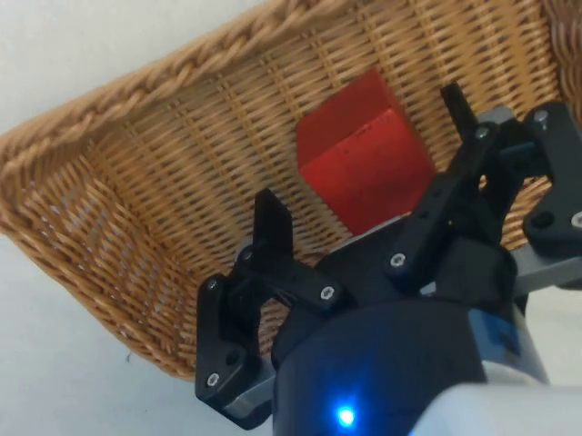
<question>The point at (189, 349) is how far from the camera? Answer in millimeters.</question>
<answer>344 mm</answer>
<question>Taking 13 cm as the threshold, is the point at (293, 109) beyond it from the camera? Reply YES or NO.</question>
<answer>YES</answer>
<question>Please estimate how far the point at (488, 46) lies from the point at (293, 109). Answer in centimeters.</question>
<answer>10.1 cm</answer>
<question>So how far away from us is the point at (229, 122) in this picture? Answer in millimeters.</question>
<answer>291 mm</answer>
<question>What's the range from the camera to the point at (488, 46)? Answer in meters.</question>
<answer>0.274 m</answer>
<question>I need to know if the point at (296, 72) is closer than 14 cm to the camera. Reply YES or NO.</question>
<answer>NO</answer>
